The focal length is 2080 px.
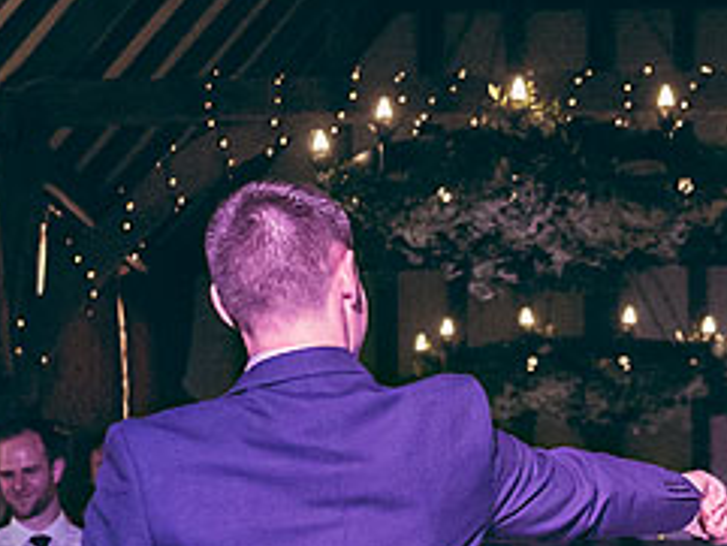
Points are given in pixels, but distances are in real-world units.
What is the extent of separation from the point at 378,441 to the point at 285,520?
0.44 feet

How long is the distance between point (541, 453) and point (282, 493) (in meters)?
0.33

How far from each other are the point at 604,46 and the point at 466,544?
15.1 meters

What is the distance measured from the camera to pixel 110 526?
7.29 feet

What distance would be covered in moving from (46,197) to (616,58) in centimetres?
523

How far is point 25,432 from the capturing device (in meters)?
5.33

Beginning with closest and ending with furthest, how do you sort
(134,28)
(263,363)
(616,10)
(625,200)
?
(263,363), (625,200), (134,28), (616,10)

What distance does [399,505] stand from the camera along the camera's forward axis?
7.37 ft

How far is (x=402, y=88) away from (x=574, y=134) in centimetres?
261

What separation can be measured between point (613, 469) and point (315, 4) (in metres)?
14.1

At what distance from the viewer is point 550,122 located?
901cm

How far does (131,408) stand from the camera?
16796mm

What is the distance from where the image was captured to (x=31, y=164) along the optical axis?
13.6 metres

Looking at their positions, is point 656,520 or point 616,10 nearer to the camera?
point 656,520

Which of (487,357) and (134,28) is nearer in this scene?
(487,357)

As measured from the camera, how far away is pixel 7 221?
44.1 feet

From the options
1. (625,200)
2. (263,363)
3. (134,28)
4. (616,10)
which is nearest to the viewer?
(263,363)

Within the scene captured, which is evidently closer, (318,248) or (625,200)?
(318,248)

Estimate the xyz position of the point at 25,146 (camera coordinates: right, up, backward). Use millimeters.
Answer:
(-2148, 804, -13585)

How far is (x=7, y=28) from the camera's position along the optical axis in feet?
42.0

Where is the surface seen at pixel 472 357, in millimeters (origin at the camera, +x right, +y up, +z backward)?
(559, -435, -10702)

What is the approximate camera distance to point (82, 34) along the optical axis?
1298 centimetres

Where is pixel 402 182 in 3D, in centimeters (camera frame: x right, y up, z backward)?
(18, 41, -942)
